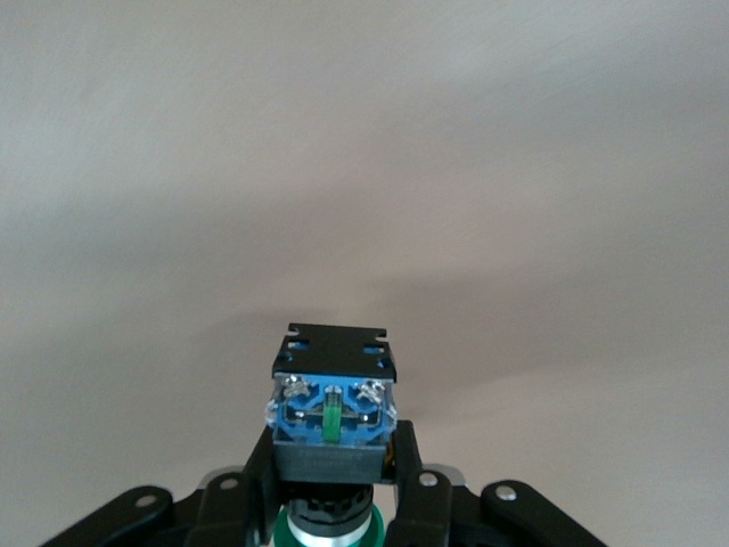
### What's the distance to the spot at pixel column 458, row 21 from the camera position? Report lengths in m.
0.159

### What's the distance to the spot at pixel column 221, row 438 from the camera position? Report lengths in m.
0.218

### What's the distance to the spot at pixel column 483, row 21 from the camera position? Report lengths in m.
0.159

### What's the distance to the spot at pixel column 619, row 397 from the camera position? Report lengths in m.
0.218

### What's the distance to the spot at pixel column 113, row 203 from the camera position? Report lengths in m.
0.176

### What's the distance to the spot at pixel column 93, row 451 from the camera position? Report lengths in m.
0.218

